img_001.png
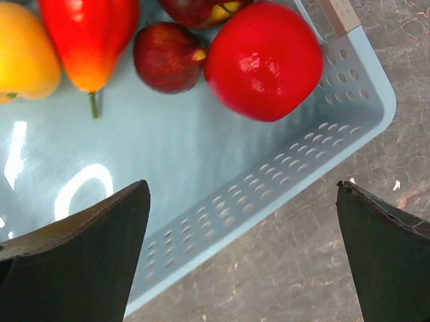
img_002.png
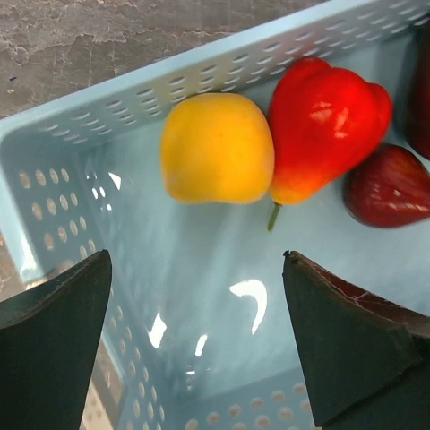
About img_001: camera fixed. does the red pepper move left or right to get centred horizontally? right
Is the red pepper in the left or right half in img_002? right
